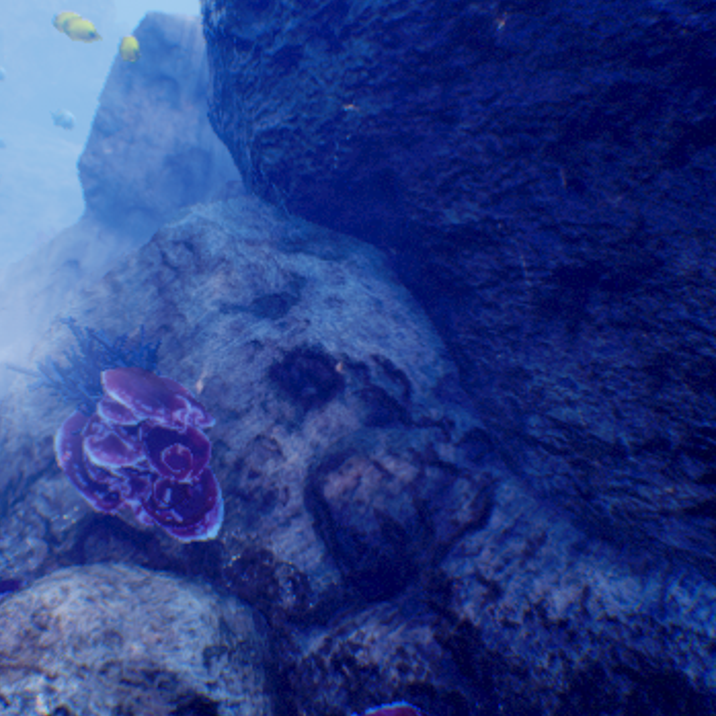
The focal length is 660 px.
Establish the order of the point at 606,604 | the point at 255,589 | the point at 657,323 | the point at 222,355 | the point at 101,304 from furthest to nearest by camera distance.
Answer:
the point at 101,304 > the point at 222,355 > the point at 255,589 > the point at 657,323 > the point at 606,604

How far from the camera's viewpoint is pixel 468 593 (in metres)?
4.01

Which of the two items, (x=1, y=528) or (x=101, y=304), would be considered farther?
(x=101, y=304)

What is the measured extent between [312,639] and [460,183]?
3.28 meters

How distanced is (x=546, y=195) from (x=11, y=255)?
18.6 metres

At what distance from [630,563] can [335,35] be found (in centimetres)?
437

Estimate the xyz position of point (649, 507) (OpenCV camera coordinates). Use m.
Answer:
(1.55, 0.80, 3.86)

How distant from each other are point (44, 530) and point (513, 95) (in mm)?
4396

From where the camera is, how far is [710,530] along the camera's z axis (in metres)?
3.68

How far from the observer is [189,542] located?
4.52 m

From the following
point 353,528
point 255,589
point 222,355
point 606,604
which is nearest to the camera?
point 606,604

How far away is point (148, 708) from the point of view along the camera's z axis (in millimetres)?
3083

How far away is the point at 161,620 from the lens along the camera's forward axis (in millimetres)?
3412

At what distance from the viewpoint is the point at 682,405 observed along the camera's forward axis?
12.4 ft

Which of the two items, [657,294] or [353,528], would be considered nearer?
[657,294]

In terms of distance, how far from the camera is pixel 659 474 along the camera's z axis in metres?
3.83

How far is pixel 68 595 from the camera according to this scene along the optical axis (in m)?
3.29

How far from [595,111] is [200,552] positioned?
380 centimetres

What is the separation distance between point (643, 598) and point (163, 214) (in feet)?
30.3

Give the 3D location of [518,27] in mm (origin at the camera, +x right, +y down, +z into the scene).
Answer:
(995, -2124, 4282)

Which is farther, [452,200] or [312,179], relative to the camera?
[312,179]

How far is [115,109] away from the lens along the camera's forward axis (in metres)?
10.4

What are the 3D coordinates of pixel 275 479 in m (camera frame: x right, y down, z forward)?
(-0.61, 0.85, 4.68)
